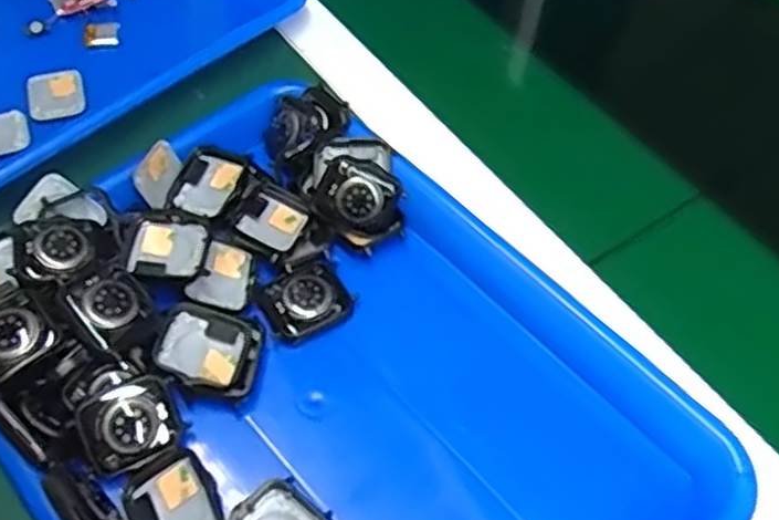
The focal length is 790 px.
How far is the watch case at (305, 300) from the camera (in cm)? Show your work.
Edge pixels: (267, 319), (341, 282)
Actual span ~ 4.3 cm
Span in pixels = sqrt((341 - 267)**2 + (319 - 282)**2) = 83 px
Distance from the camera = focal length * actual span / span in pixels = 790 * 4.3 / 83 = 40.9 cm
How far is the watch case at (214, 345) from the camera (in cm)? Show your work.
Edge pixels: (156, 338), (258, 372)
Actual span ~ 5.2 cm
Span in pixels = sqrt((258 - 156)**2 + (372 - 338)**2) = 108 px
Distance from the camera = focal length * actual span / span in pixels = 790 * 5.2 / 108 = 38.0 cm
